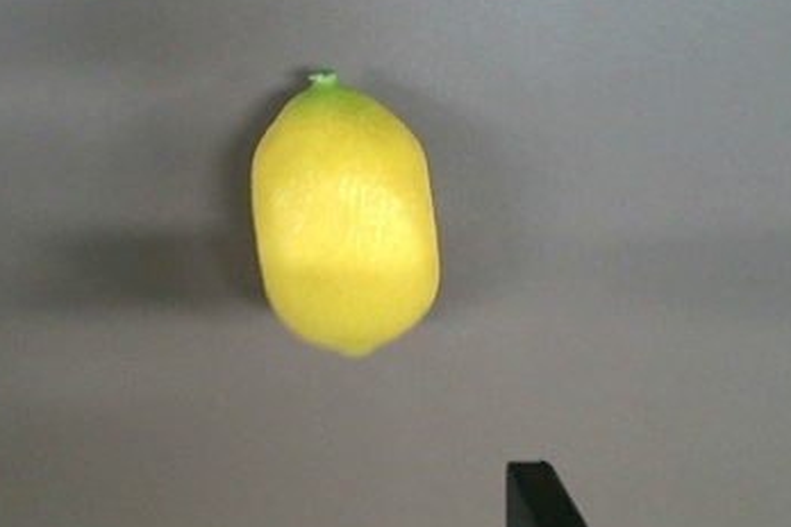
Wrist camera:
Prompt: Looking at this frame, should the TCP go left to align with the lemon? Yes or no?
Response: no

Prompt: How far in the gripper's pointing direction does the lemon lie beyond the fingertips?
Response: approx. 4.0 inches

Prompt: In the gripper's frame of reference, is the lemon up or down from the jaws' axis, and how much?
Response: 1.2 inches up

